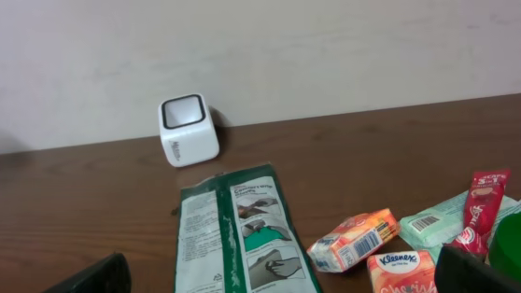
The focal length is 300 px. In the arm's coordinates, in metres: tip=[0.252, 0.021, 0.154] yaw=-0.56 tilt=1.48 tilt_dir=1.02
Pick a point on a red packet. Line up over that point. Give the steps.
Red packet: at (486, 191)
Spot straight below the gripper: below the image
Error right in the image ≈ 0.187 m
Error up in the image ≈ 0.181 m
Image right, in the arm's axes = (cos(yaw), sin(yaw)) = (cos(-0.56), sin(-0.56)) = (0.847, -0.531)
Image up, in the arm's axes = (-sin(yaw), cos(yaw)) = (0.531, 0.847)
Move = error right · image right + error up · image up = 0.187 · (0.847, -0.531) + 0.181 · (0.531, 0.847) = (0.255, 0.054) m
Goal = tip + move = (0.252, 0.021) + (0.255, 0.054) = (0.507, 0.075) m
Distance to move = √(0.255² + 0.054²) = 0.261 m
Lined up to begin with (within 0.02 m)? 0.261 ≥ 0.02, so no
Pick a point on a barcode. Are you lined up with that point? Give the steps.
Barcode: at (368, 243)
Spot straight below the gripper: below the image
Error right in the image ≈ 0.058 m
Error up in the image ≈ 0.130 m
Image right, in the arm's axes = (cos(yaw), sin(yaw)) = (cos(-0.56), sin(-0.56)) = (0.847, -0.531)
Image up, in the arm's axes = (-sin(yaw), cos(yaw)) = (0.531, 0.847)
Move = error right · image right + error up · image up = 0.058 · (0.847, -0.531) + 0.130 · (0.531, 0.847) = (0.118, 0.079) m
Goal = tip + move = (0.252, 0.021) + (0.118, 0.079) = (0.370, 0.100) m
Distance to move = √(0.118² + 0.079²) = 0.142 m
Lined up (within 0.02 m)? 0.142 ≥ 0.02, so no
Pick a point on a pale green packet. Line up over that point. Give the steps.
Pale green packet: at (430, 229)
Spot straight below the gripper: below the image
Error right in the image ≈ 0.124 m
Error up in the image ≈ 0.157 m
Image right, in the arm's axes = (cos(yaw), sin(yaw)) = (cos(-0.56), sin(-0.56)) = (0.847, -0.531)
Image up, in the arm's axes = (-sin(yaw), cos(yaw)) = (0.531, 0.847)
Move = error right · image right + error up · image up = 0.124 · (0.847, -0.531) + 0.157 · (0.531, 0.847) = (0.188, 0.067) m
Goal = tip + move = (0.252, 0.021) + (0.188, 0.067) = (0.440, 0.088) m
Distance to move = √(0.188² + 0.067²) = 0.200 m
Lined up to begin with (within 0.02 m)? 0.200 ≥ 0.02, so no
